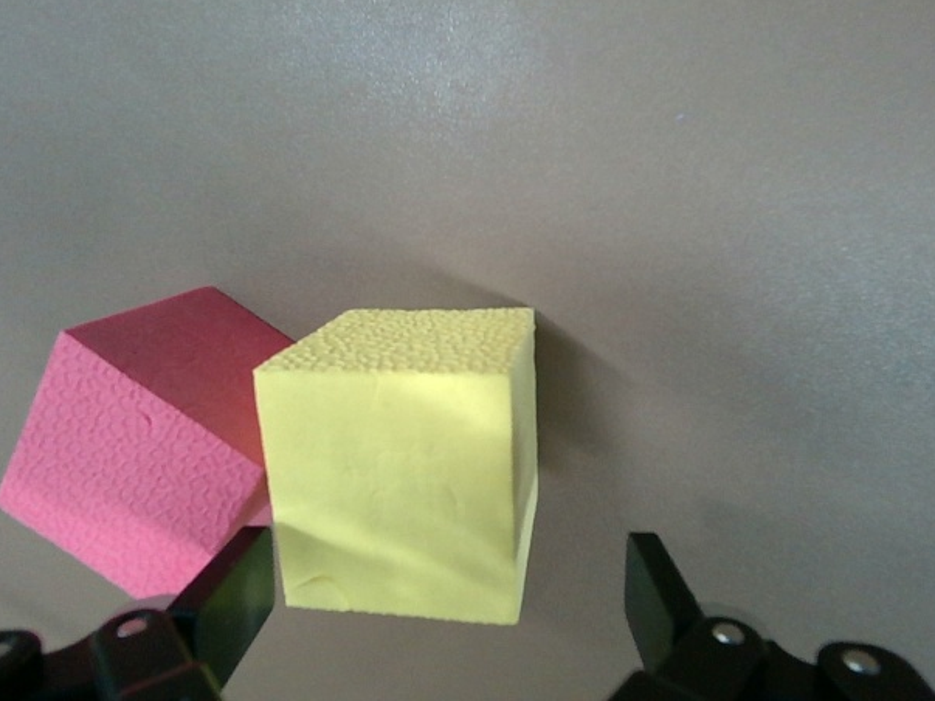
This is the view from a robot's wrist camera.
> how to center the jaws on the yellow block? left or right, up or down, how much
Reply in plain English.
The offset is 9mm left and 35mm up.
> so is the pink cube left of the tool tip or what
yes
> For the pink cube, give the up-or-down offset from the gripper's boresight in the wrist image. Reply in plain English.
Target offset 36mm up.
